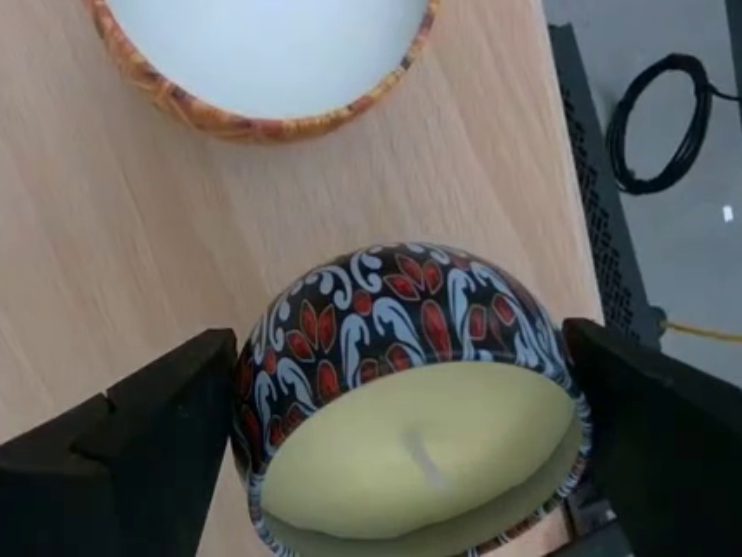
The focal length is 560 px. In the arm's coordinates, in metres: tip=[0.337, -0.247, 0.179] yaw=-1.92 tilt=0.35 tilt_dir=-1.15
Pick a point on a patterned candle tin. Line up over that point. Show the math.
Patterned candle tin: pixel (406, 410)
Spot straight below the gripper: (398, 343)
Gap right in the image ≈ -0.006 m
Gap up in the image ≈ -0.005 m
Image right, in the arm's axes = (cos(yaw), sin(yaw)) = (cos(-1.92), sin(-1.92)) = (-0.342, -0.940)
Image up, in the arm's axes = (-sin(yaw), cos(yaw)) = (0.940, -0.342)
Move = gap right × image right + gap up × image up = -0.006 × (-0.342, -0.940) + (-0.005) × (0.940, -0.342) = (-0.003, 0.007) m
New position = tip + move = (0.337, -0.247) + (-0.003, 0.007) = (0.334, -0.240) m
Distance to move = √((-0.003)² + 0.007²) = 0.008 m
Lined up before moving (within 0.02 m)? 0.008 < 0.02, so yes
